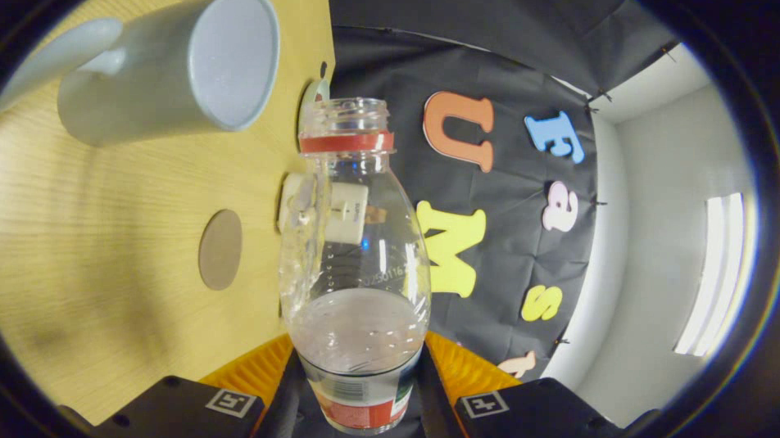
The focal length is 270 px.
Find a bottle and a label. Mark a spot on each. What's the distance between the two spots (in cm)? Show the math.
Bottle: pixel (355, 268), depth: about 8.8 cm
Label: pixel (364, 408), depth: about 10.3 cm
Difference in the image plane: about 8.5 cm
Depth difference = 10.3 - 8.8 = 1.5 cm
Total distance = sqrt(difference in the image plane^2 + depth difference^2) = sqrt(8.5^2 + 1.5^2) = 8.6 cm
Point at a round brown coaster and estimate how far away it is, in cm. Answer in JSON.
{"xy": [220, 250], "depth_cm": 29.2}
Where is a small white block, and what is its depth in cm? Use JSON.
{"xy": [346, 211], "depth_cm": 8.7}
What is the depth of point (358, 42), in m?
0.789
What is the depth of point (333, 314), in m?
0.091
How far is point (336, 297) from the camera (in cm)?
9.0
